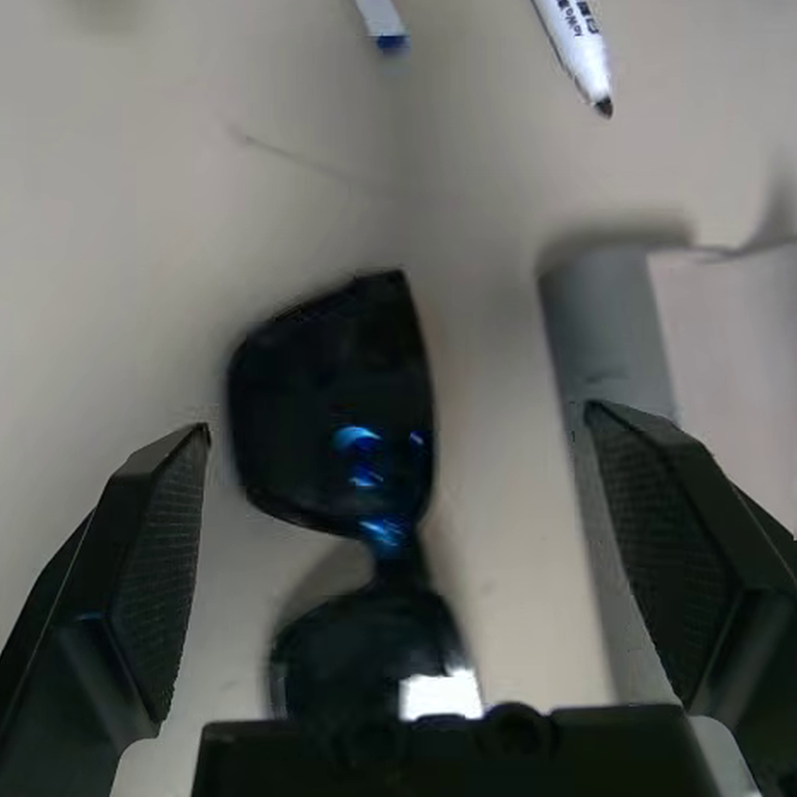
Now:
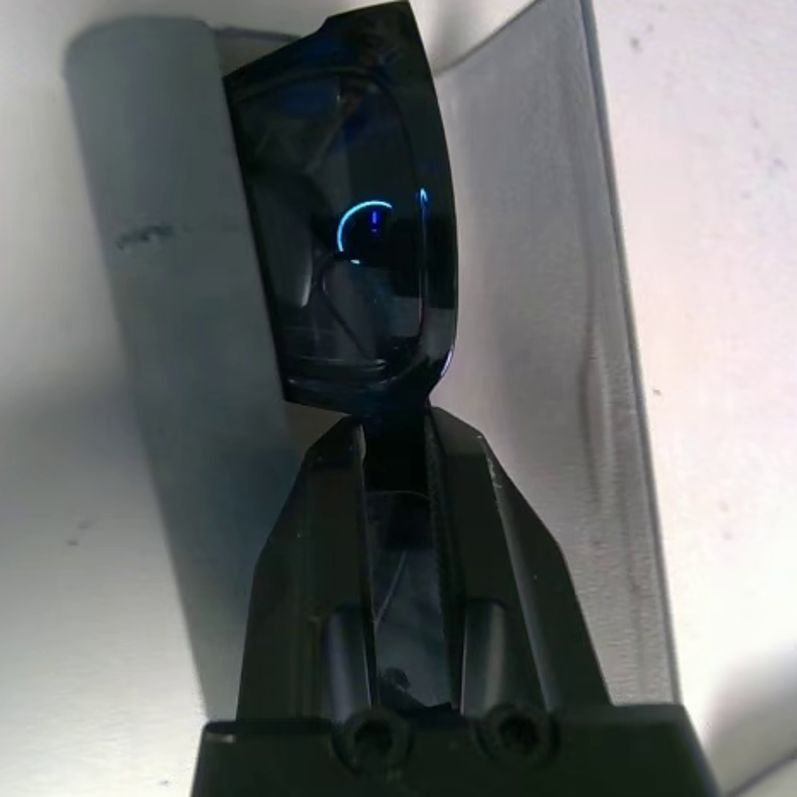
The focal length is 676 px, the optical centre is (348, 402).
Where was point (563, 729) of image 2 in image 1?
on the gripper
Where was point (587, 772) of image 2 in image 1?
on the gripper
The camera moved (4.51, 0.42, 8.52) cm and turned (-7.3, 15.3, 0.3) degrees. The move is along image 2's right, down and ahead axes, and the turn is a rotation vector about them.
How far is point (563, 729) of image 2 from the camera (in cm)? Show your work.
Same point in image 1: it moves with the camera, so can't triangulate
Estimated depth ~ 6.1 cm
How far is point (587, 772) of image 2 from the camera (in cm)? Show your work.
Same point in image 1: it moves with the camera, so can't triangulate
Estimated depth ~ 5.8 cm
